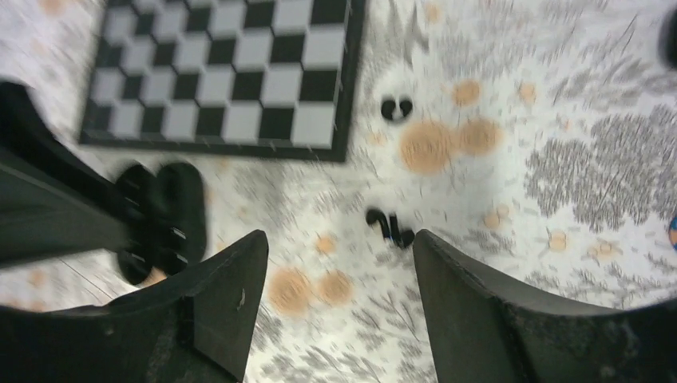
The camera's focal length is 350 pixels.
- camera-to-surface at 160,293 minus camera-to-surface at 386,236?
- approximately -7.9 inches
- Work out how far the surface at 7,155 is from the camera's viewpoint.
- approximately 6.2 inches
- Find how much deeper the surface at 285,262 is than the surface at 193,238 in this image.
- approximately 4.8 inches
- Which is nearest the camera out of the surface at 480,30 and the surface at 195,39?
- the surface at 480,30
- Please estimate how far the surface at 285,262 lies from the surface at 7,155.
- approximately 7.9 inches
